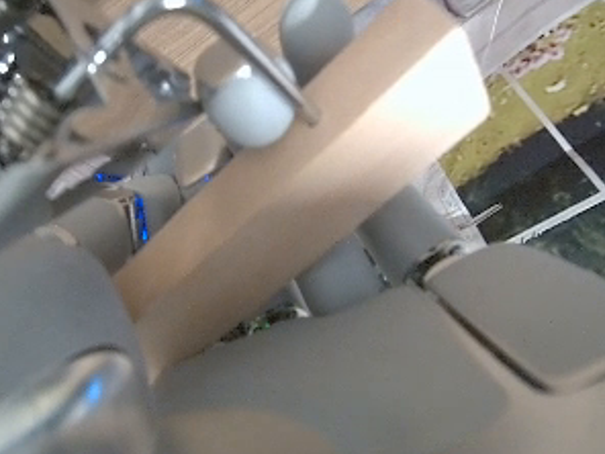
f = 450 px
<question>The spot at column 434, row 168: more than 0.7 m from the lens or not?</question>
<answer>no</answer>
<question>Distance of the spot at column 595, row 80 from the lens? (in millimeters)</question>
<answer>approx. 349 mm</answer>
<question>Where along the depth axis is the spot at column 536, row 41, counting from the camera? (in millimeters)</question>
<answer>approx. 381 mm</answer>
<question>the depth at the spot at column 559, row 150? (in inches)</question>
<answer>approx. 13.7 in</answer>
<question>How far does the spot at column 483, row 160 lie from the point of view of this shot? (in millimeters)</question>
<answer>approx. 375 mm</answer>
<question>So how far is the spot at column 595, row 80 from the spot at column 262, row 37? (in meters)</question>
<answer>approx. 0.273 m</answer>
